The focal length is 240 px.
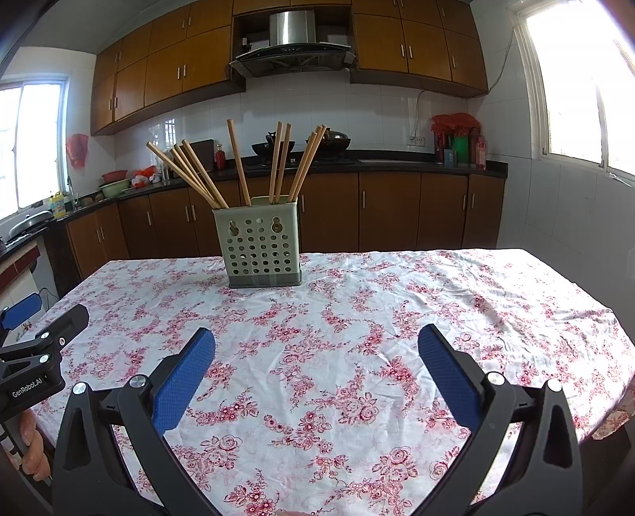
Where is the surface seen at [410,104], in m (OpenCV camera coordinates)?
(0.802, -1.312, 1.695)

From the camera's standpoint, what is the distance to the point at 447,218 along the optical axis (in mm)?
1514

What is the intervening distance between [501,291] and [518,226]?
4.872ft

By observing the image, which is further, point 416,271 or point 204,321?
point 416,271

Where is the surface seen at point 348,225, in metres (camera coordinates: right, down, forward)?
(0.200, -0.206, 1.556)

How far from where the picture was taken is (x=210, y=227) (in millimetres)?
1560

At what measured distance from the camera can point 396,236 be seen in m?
1.580

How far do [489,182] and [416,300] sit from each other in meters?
1.625

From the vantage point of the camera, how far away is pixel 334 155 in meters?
1.620

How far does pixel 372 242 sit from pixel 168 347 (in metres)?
1.465

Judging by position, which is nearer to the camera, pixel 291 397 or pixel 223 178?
pixel 291 397

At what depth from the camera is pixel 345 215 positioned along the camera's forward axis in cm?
153.1

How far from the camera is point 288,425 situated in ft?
0.593

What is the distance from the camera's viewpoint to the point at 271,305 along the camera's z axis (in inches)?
14.11

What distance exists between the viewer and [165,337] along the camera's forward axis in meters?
0.283

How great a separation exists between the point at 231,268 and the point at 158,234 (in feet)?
5.265

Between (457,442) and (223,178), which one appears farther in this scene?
(223,178)
